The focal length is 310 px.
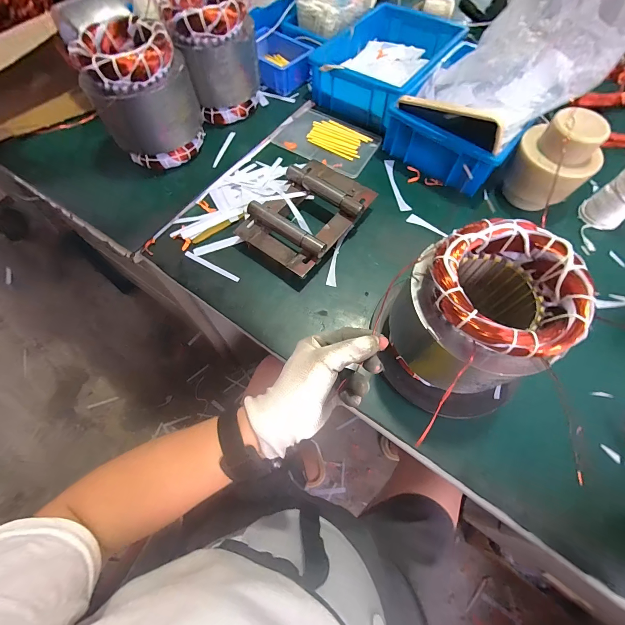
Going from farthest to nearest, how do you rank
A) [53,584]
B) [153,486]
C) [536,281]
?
[536,281] > [153,486] > [53,584]

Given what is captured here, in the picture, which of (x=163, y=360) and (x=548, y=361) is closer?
(x=548, y=361)

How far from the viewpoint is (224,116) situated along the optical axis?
1.915 ft

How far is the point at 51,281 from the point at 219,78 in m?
1.36

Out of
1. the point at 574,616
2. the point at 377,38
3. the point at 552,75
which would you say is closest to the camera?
the point at 552,75

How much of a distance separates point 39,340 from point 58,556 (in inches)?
52.62

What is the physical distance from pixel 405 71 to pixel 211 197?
19.11 inches

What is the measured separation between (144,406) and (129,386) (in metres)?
0.10

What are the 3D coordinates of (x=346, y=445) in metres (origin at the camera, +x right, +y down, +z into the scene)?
(0.117, 0.462, 1.080)

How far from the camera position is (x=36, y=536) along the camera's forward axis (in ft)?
0.77

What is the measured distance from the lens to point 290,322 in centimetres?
43.9

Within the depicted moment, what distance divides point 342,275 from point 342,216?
0.09 metres

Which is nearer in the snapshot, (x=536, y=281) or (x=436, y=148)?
(x=536, y=281)

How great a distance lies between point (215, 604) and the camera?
21.7cm

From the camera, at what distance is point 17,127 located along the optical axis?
58.2 centimetres

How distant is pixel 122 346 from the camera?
3.915 feet

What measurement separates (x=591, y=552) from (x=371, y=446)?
765 millimetres

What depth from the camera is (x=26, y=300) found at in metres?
1.31

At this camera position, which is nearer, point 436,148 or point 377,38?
point 436,148

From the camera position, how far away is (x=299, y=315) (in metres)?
0.44

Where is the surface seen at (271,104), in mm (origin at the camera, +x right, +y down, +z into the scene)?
(-83, -422, 622)

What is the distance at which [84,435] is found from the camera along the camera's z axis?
1141 mm

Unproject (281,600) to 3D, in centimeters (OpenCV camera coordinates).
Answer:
(-2.7, 24.4, 26.5)
